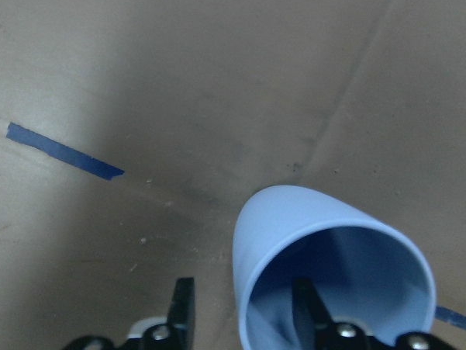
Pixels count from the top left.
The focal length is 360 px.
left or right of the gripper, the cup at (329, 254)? Right for the cup at (329, 254).
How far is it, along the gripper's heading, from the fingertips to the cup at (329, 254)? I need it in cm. 6.5 centimetres more.
